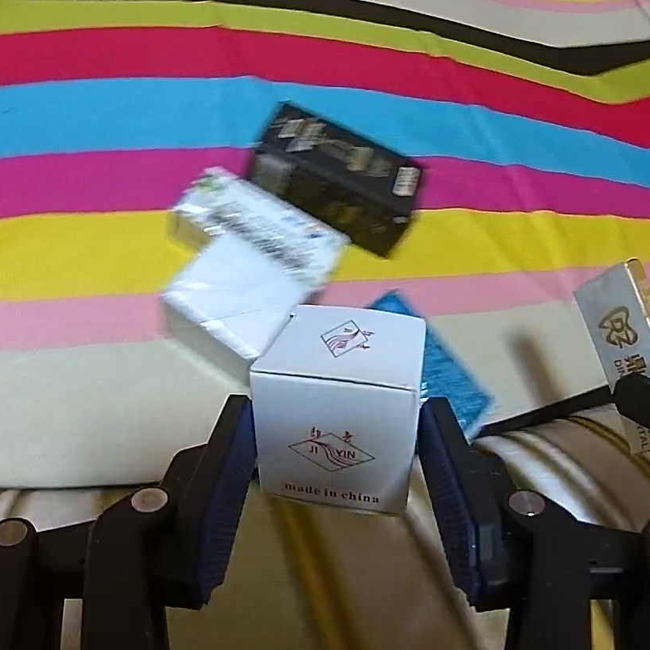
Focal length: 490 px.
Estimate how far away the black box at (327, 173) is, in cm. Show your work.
True span ≈ 7.7 cm
Edges: (260, 140), (412, 216)
Apparent span = √((412 − 260)² + (216 − 140)²) = 170 px
Depth = focal length × true span ÷ apparent span = 490 × 7.7 ÷ 170 = 22.2 cm
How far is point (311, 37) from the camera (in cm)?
33.8
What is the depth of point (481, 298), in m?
0.256
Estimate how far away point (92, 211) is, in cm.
20.9
